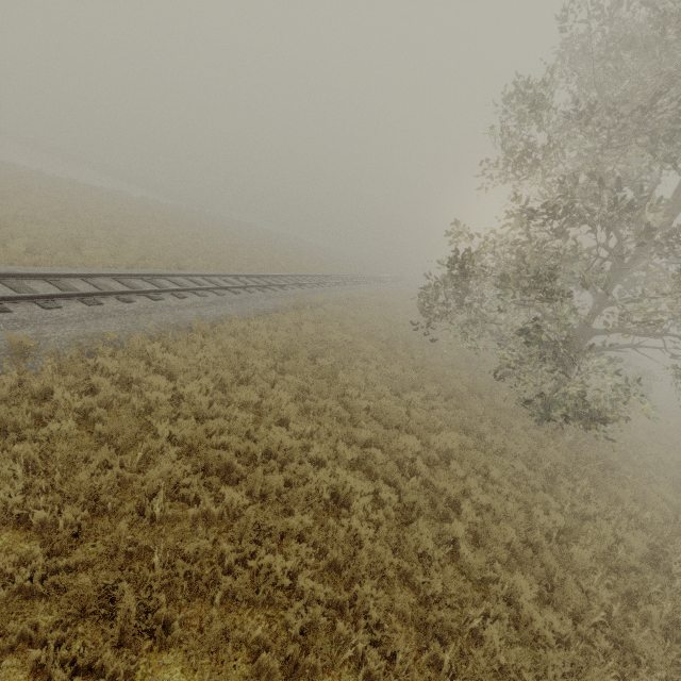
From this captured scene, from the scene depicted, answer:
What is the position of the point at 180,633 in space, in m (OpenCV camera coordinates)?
(-1.90, 3.47, 4.03)

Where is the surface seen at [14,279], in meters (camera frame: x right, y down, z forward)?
(-9.04, -1.70, 9.44)

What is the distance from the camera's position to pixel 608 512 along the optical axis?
9273 mm

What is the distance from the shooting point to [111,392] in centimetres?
732

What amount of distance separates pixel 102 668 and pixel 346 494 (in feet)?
14.4

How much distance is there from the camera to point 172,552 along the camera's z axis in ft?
15.3

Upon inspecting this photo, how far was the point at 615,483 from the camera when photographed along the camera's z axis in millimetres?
11727

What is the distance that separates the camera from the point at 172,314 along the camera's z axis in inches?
453

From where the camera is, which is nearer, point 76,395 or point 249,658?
point 249,658

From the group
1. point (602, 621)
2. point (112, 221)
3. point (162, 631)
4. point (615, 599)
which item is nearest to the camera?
point (162, 631)

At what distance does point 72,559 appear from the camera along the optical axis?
14.3ft

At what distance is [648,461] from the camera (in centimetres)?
1470

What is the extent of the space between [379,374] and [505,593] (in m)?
8.00

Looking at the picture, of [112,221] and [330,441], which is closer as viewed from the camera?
[330,441]

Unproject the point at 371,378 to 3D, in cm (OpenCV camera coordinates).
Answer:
(122, 147, 1326)

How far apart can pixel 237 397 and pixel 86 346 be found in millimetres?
3829

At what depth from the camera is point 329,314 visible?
1800 cm

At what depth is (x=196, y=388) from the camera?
8.71 metres

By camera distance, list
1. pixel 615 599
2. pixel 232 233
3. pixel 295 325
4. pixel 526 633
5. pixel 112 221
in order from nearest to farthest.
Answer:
pixel 526 633, pixel 615 599, pixel 295 325, pixel 112 221, pixel 232 233

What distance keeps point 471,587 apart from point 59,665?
6.05 meters

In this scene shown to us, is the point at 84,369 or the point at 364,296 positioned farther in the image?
the point at 364,296

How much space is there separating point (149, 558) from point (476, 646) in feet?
16.1
